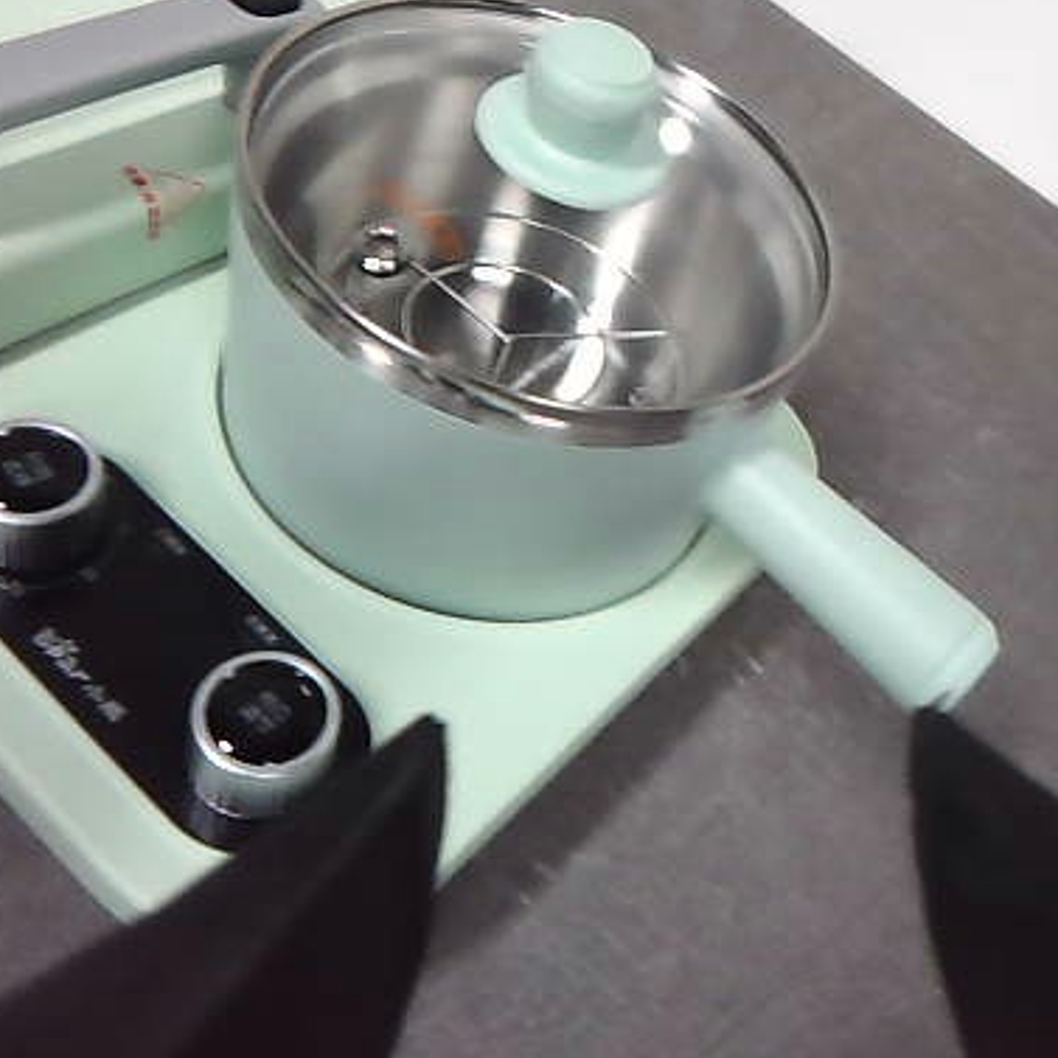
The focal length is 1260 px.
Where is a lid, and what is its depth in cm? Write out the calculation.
Position in the image: (506, 144)
Edges: (245, 155), (825, 286)
Apparent size = sqrt((825 - 245)^2 + (286 - 155)^2) = 595 px
Physical size: about 15.1 cm
Depth = focal length * physical size / apparent size = 1260 * 15.1 / 595 = 32.0 cm
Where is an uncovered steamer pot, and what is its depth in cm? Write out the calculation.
Position in the image: (531, 265)
Edges: (390, 591), (509, 5)
Apparent size = sqrt((509 - 390)^2 + (591 - 5)^2) = 598 px
Physical size: about 16.9 cm
Depth = focal length * physical size / apparent size = 1260 * 16.9 / 598 = 35.6 cm
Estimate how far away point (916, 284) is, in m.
0.608
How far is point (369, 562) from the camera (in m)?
0.332
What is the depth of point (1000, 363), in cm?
59.0
